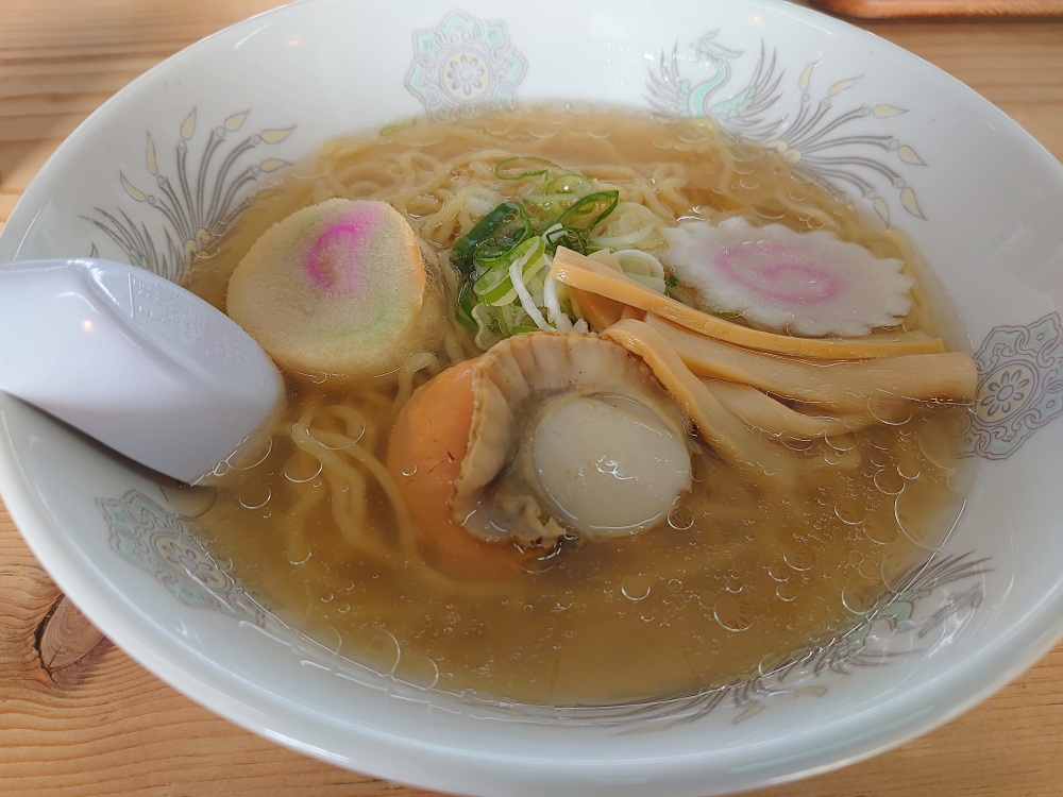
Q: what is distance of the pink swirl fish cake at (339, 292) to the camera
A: 19.3 cm
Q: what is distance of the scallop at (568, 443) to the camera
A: 16.9 cm
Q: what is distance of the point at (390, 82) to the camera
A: 24.5 cm
